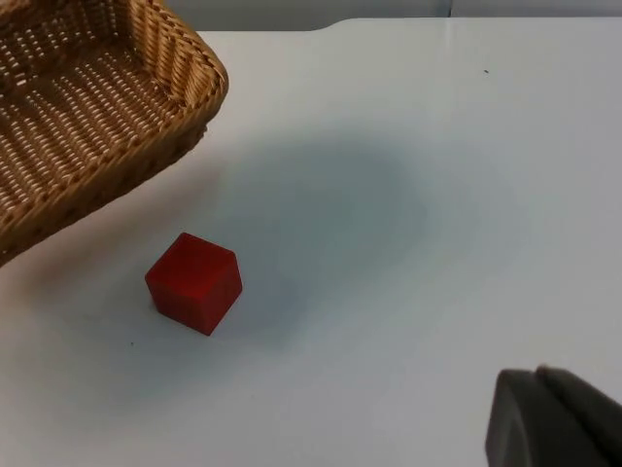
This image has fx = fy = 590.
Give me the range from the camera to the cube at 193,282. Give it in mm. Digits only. 436
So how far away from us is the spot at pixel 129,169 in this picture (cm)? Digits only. 39.5
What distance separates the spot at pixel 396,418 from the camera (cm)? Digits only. 41.9
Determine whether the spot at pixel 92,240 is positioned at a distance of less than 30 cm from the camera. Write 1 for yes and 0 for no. 0
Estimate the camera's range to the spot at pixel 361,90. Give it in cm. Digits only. 66.8
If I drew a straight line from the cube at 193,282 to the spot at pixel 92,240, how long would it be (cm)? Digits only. 15.2
